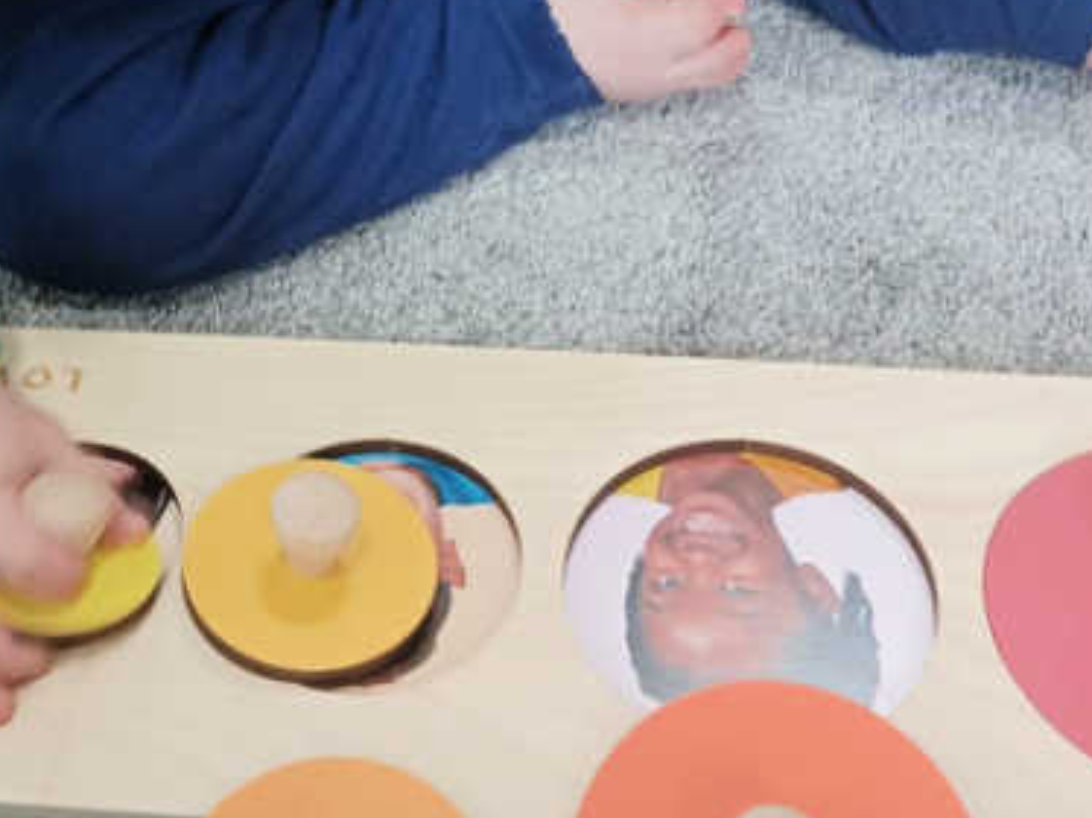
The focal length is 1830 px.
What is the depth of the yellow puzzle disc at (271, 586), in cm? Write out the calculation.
Opposite edges: (180, 573), (442, 573)
Actual size: about 7.8 cm
Size in pixels = 442 - 180 = 262 px
Depth = focal length * actual size / size in pixels = 1830 * 7.8 / 262 = 54.5 cm
